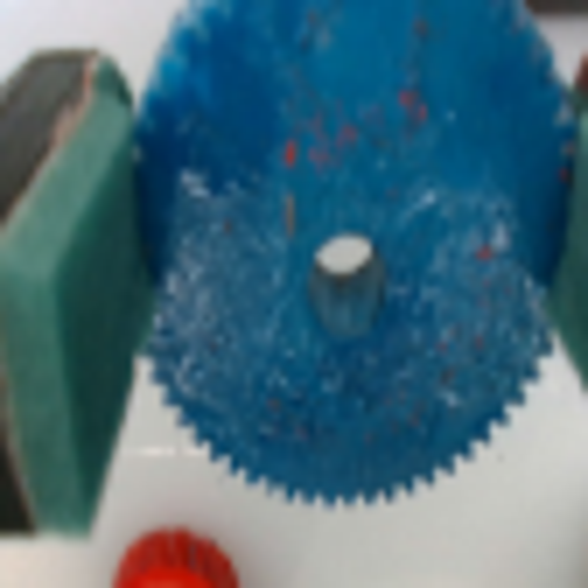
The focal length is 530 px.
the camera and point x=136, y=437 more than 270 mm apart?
Yep.

